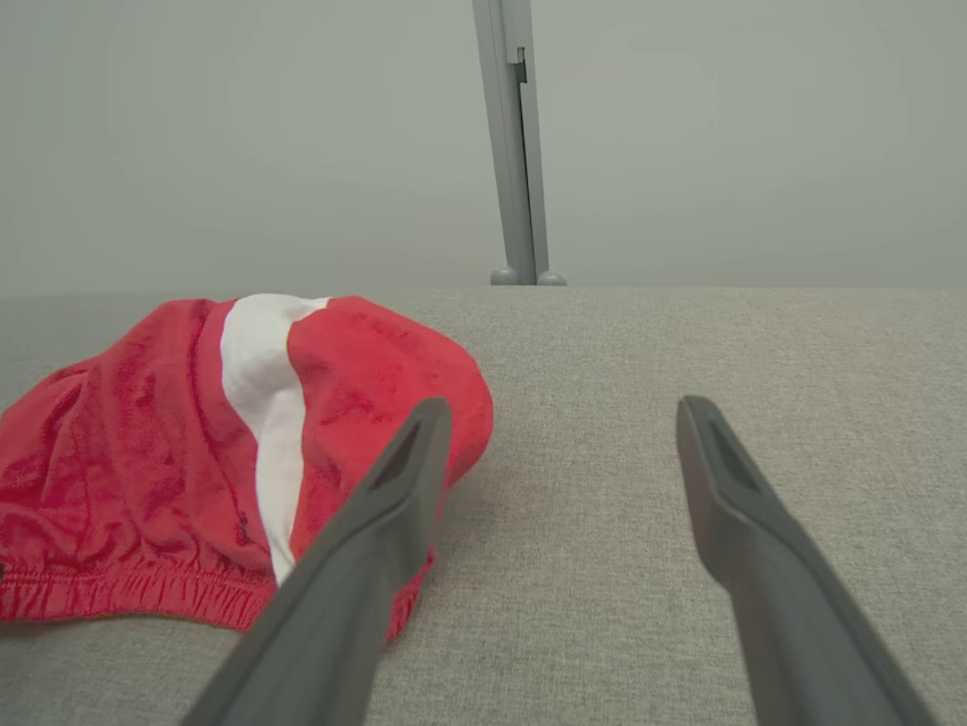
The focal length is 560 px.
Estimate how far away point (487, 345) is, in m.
0.36
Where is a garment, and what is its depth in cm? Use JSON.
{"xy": [167, 468], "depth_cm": 23.1}
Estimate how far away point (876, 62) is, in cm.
55.2
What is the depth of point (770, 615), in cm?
6.6
